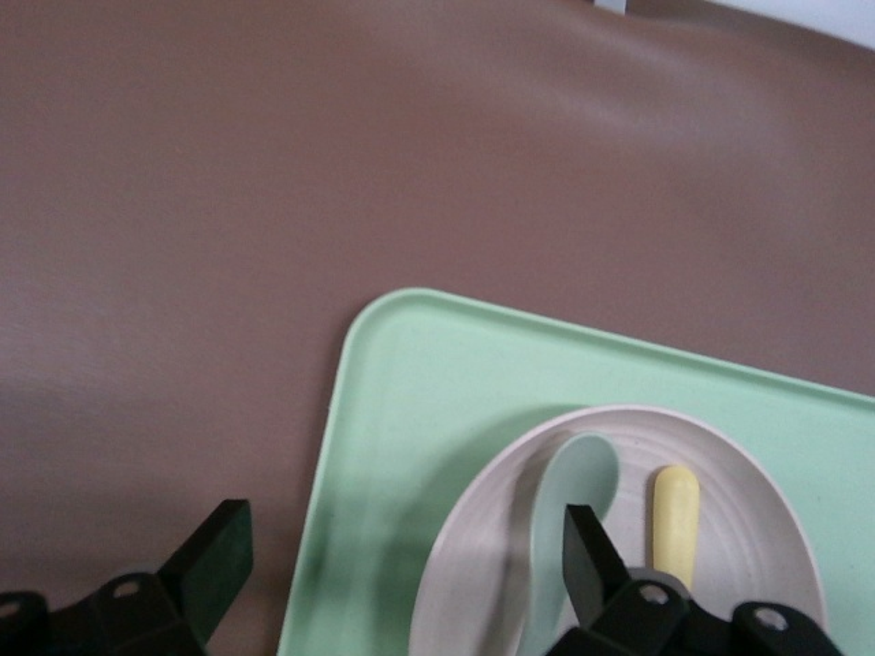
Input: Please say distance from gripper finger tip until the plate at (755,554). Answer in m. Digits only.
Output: 0.181
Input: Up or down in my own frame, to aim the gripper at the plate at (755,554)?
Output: down
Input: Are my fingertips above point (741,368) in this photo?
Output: no
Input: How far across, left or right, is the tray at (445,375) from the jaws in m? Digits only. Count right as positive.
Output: 0.012
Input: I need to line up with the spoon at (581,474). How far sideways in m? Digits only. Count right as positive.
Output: 0.071
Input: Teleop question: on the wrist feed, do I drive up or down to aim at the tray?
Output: up
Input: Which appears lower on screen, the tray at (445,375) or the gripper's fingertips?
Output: the gripper's fingertips
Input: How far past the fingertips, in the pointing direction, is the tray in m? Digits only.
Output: 0.085
